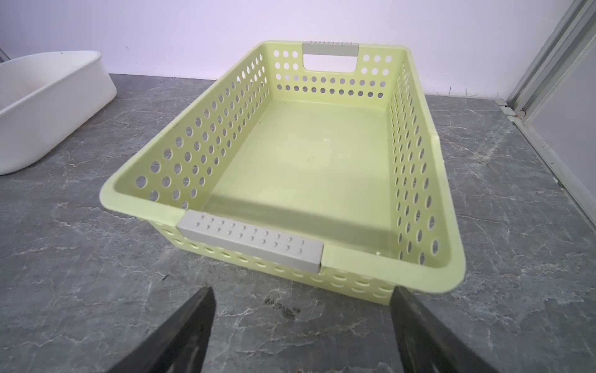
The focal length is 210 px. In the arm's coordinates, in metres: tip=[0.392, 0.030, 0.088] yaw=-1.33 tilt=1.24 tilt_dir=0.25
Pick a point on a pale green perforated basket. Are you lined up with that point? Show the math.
Pale green perforated basket: pixel (303, 153)
Going straight down, the gripper lands at: (305, 335)
Error right in the image ≈ 0.003 m
Error up in the image ≈ 0.179 m
Image right, in the arm's axes = (cos(yaw), sin(yaw)) = (cos(-1.33), sin(-1.33)) = (0.238, -0.971)
Image up, in the arm's axes = (-sin(yaw), cos(yaw)) = (0.971, 0.238)
Move = error right × image right + error up × image up = 0.003 × (0.238, -0.971) + 0.179 × (0.971, 0.238) = (0.175, 0.040) m
Target = tip + move = (0.392, 0.030) + (0.175, 0.040) = (0.567, 0.070) m
Distance to move = √(0.175² + 0.040²) = 0.180 m
Lined up (within 0.02 m)? 0.180 ≥ 0.02, so no
